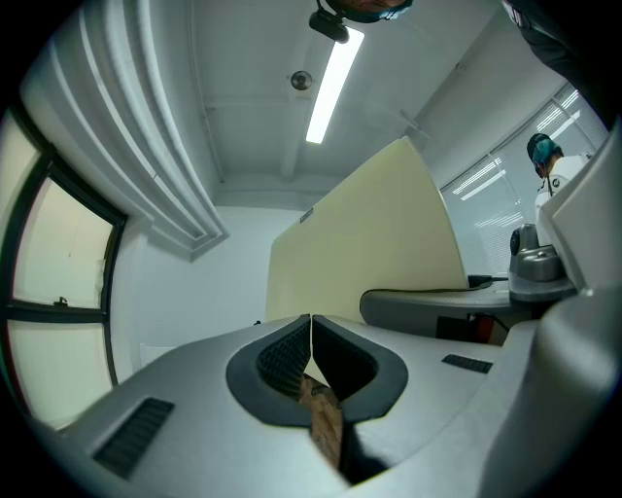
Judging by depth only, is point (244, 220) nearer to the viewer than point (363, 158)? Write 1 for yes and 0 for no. 1
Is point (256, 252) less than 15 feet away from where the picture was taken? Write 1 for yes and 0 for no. 1
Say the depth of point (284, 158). approx. 7.4 feet
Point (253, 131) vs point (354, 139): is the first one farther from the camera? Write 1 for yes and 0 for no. 0
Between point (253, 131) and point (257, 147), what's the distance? approx. 1.0 feet
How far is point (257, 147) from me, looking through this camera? approx. 7.0 feet
